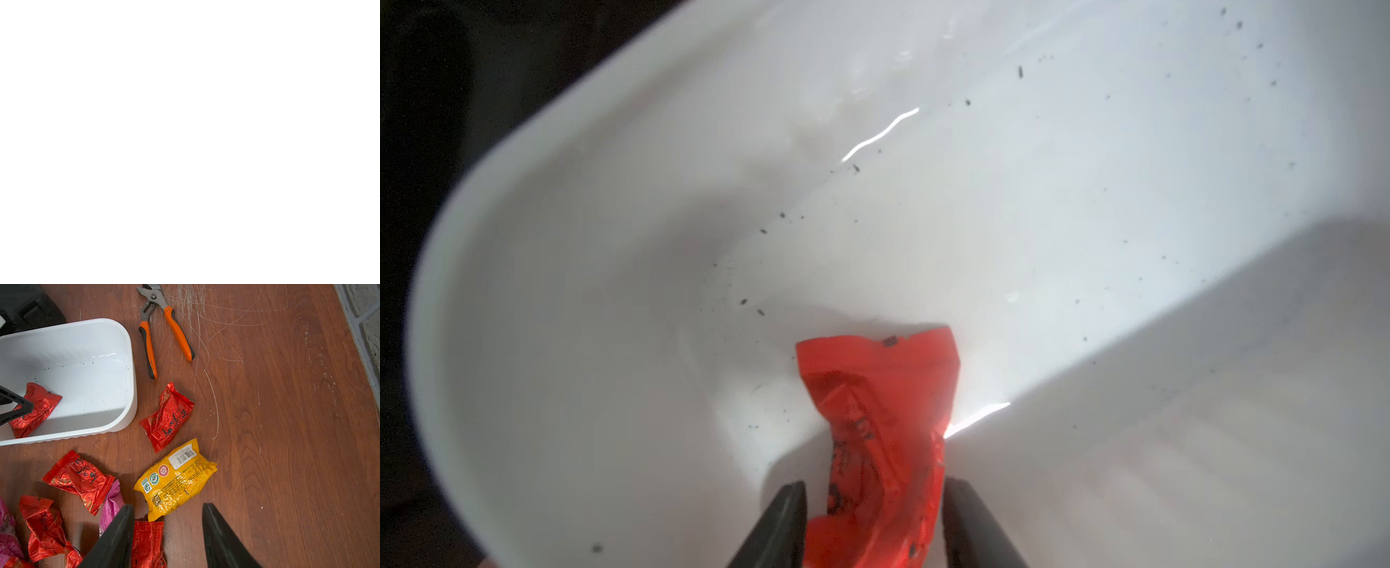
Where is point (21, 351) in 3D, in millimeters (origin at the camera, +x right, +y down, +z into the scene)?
(-281, -116, 230)

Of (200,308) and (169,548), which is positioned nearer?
(169,548)

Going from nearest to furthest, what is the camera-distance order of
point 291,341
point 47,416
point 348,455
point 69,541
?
point 69,541 → point 47,416 → point 348,455 → point 291,341

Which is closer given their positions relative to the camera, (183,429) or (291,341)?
(183,429)

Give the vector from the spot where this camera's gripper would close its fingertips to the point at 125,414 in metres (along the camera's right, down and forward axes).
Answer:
(-0.074, -0.063, 0.106)

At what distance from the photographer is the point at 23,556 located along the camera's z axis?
20.6cm

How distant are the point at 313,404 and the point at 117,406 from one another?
32.5cm

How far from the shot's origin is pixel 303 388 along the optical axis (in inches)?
11.51

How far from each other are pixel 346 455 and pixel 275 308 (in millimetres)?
264

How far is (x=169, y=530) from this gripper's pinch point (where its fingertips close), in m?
0.169

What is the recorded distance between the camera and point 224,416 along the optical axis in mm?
273

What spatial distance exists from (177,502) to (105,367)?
0.809 feet

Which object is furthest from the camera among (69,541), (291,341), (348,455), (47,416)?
(291,341)

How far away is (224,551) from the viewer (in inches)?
2.69

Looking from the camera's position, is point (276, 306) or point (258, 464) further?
point (276, 306)

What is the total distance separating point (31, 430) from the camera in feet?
0.781

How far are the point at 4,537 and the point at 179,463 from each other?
26.2cm

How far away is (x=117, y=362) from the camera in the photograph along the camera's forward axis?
279 millimetres

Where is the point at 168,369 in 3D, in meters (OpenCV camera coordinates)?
(-0.040, -0.095, 0.283)

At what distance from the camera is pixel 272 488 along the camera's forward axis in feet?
0.838

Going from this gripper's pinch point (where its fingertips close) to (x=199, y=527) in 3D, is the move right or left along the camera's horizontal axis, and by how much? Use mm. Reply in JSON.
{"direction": "right", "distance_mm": 24}

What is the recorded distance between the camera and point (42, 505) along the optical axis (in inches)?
7.86

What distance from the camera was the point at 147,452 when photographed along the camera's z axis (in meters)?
0.253

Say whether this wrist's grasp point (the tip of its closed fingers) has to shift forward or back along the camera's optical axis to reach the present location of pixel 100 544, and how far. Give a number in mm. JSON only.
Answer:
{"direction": "back", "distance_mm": 39}

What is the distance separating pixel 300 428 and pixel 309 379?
0.270ft

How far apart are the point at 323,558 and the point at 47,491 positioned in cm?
41.1

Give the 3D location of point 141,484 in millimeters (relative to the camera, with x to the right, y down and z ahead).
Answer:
(-72, 80, 228)
